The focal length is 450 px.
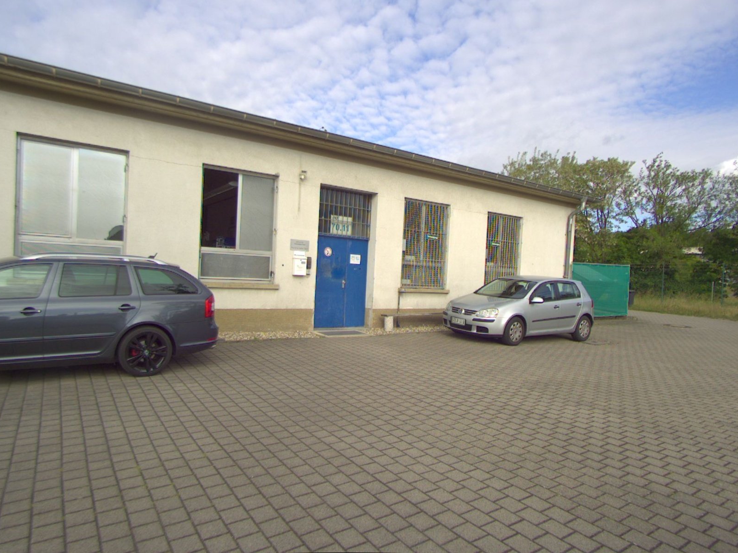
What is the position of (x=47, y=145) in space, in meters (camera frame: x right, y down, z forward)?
(-5.33, -2.09, 7.31)

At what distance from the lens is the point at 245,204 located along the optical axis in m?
9.39

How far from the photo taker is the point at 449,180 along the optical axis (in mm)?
12646

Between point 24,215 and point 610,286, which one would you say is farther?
point 610,286

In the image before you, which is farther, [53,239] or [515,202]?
[515,202]

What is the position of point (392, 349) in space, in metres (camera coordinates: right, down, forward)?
(0.41, 1.25, 8.10)

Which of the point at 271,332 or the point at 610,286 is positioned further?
the point at 610,286

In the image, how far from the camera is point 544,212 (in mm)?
15130

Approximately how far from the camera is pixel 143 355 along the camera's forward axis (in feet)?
18.7

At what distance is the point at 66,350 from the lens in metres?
5.13

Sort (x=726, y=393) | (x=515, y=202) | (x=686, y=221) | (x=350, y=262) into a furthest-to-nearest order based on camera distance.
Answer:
(x=686, y=221) > (x=515, y=202) > (x=350, y=262) > (x=726, y=393)

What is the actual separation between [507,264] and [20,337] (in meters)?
12.5

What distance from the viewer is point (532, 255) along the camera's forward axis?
1490cm

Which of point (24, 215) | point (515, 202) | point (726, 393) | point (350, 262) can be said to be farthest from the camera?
point (515, 202)

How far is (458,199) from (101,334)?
9.78 metres

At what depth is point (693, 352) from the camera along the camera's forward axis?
10225mm

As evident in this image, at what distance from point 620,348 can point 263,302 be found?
785 centimetres

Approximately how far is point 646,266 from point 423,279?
111ft

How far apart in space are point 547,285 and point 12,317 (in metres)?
10.2

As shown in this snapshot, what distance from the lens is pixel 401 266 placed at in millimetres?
11754

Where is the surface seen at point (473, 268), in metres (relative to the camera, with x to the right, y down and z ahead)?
(3.02, -0.21, 13.27)

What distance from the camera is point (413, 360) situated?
291 inches

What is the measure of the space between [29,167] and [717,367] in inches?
486
